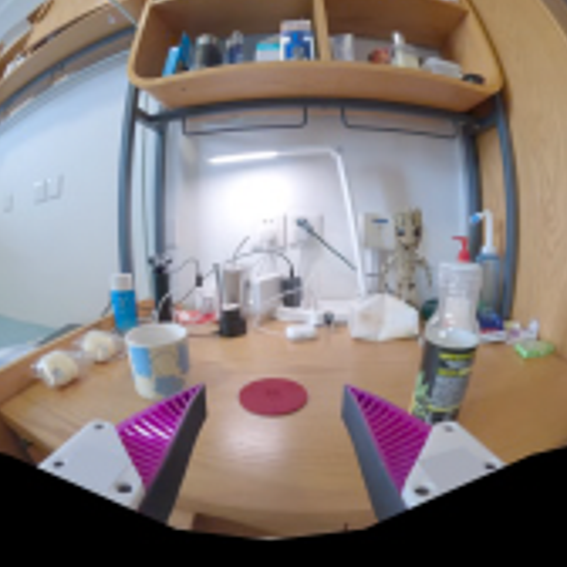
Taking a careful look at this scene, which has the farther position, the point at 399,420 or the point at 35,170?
the point at 35,170

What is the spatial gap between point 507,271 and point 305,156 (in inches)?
22.58

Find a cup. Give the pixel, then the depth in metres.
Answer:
(160,359), 0.318 metres

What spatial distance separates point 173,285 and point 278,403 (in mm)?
552

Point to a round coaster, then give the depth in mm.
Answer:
(275, 396), 362 mm

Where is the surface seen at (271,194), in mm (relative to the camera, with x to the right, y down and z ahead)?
(-29, -228, 729)

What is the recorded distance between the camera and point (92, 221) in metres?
0.783

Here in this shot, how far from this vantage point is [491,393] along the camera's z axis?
30.8 centimetres

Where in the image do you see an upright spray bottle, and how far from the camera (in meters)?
(450,308), 0.215 meters

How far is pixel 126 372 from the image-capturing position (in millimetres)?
400

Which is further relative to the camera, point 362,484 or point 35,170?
point 35,170

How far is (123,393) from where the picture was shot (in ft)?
1.120

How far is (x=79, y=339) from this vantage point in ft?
1.403

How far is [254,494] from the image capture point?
0.200 metres

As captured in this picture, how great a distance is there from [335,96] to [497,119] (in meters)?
0.393

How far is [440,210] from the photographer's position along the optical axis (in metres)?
0.707

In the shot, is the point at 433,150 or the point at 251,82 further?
the point at 433,150

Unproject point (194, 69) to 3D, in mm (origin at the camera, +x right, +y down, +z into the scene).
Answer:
(-181, -442, 468)

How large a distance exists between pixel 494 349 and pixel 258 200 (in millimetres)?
647

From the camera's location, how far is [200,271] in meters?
0.778
